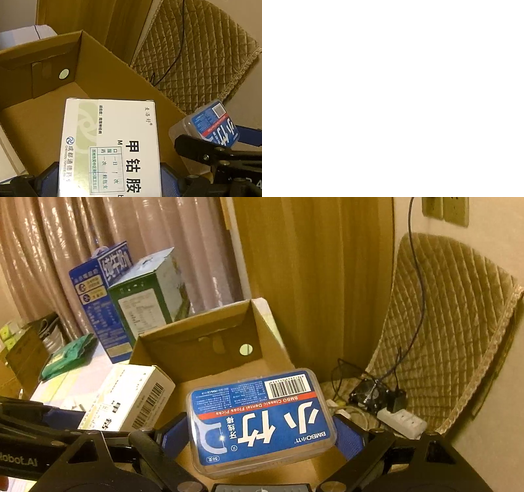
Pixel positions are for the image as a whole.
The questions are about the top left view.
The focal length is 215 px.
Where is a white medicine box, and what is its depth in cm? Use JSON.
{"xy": [113, 161], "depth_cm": 12.3}
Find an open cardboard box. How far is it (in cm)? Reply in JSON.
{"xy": [43, 103], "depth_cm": 37.6}
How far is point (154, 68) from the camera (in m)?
0.743
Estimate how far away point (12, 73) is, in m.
0.312
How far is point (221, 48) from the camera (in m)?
0.552
